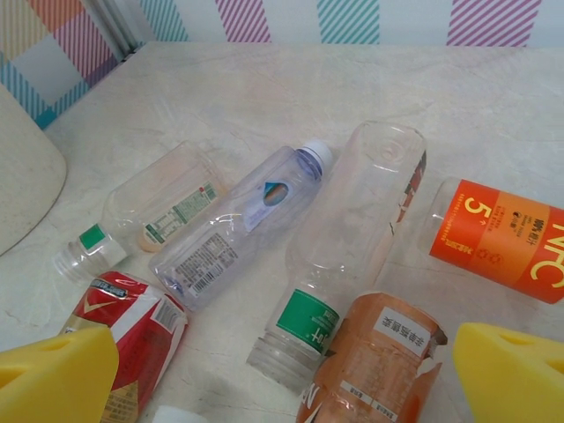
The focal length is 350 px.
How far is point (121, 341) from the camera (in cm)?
21.5
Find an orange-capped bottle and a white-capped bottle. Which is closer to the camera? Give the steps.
Orange-capped bottle: pixel (496, 233), depth ≈ 20.6 cm
White-capped bottle: pixel (203, 260), depth ≈ 25.0 cm
Compare the depths: 20.6 < 25.0
Closer to the camera: orange-capped bottle
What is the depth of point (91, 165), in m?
0.450
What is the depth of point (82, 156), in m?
0.469
